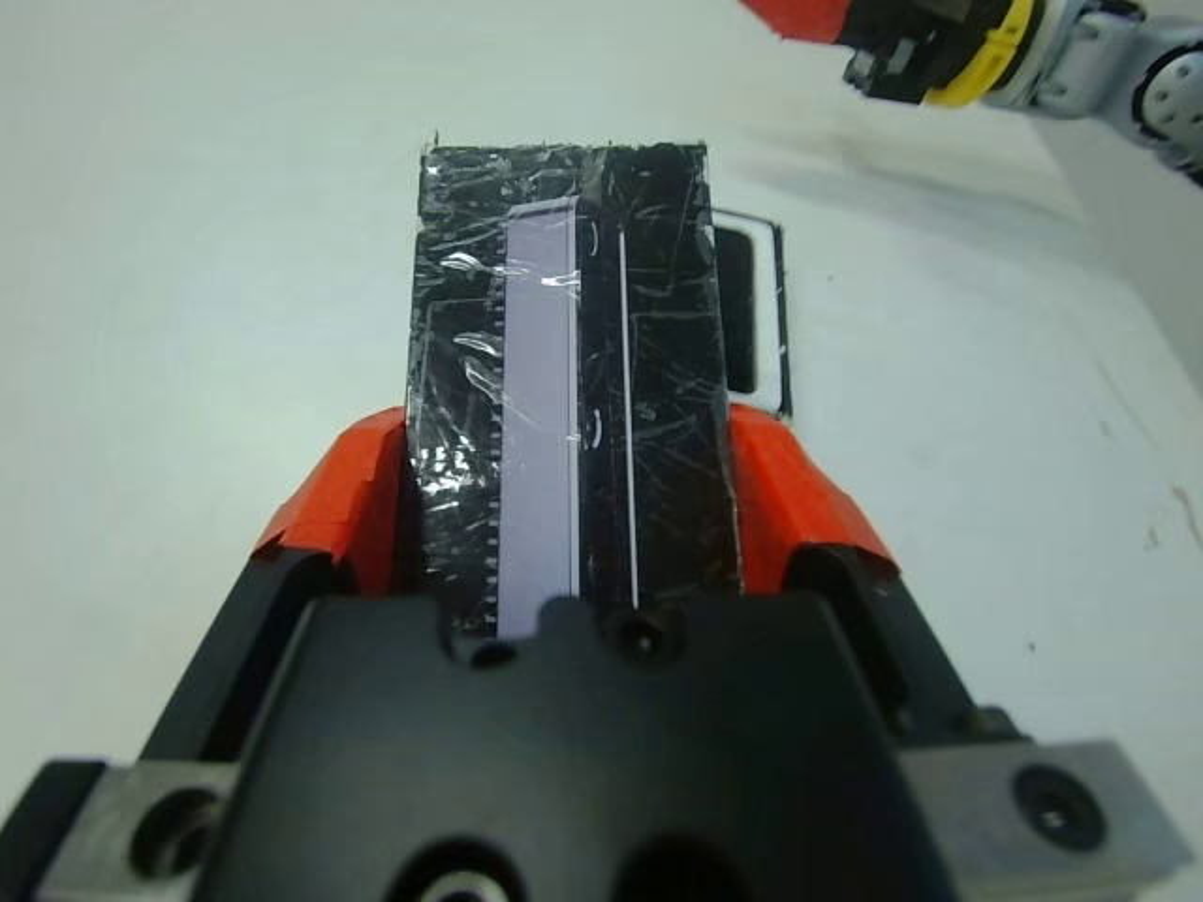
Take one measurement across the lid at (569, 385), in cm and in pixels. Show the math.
Real size: about 6.6 cm
Edges: (407, 396), (726, 376)
Apparent size = sqrt((726 - 407)^2 + (396 - 376)^2) = 320 px
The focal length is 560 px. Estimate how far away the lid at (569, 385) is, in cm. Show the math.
Distance = focal length * real size / apparent size = 560 * 6.6 / 320 = 11.6 cm
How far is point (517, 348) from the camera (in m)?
0.12
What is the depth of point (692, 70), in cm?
37.8
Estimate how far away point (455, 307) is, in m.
0.12
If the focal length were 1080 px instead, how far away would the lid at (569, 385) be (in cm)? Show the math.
Distance = focal length * real size / apparent size = 1080 * 6.6 / 320 = 22.3 cm
